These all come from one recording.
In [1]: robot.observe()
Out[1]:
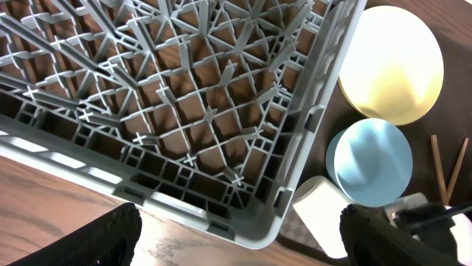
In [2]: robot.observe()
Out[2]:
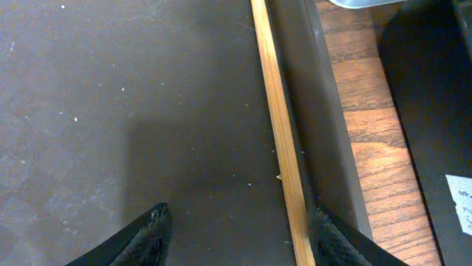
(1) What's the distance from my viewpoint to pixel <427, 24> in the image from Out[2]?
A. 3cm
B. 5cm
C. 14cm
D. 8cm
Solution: D
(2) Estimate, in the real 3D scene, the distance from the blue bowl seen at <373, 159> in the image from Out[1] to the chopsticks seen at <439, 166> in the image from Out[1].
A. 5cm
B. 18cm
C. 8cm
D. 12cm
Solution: D
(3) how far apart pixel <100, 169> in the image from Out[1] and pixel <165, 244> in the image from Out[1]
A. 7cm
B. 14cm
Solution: B
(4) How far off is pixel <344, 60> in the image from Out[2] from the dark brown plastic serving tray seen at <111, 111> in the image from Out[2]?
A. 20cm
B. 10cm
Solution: B
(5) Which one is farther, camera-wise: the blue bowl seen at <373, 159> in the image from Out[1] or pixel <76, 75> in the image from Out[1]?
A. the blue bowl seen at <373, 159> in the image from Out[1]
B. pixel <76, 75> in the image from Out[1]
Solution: A
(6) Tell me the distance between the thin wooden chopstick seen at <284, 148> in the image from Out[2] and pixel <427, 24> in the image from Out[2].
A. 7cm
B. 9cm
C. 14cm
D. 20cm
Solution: A
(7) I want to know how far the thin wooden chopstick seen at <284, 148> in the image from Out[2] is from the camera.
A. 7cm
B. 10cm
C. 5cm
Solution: B
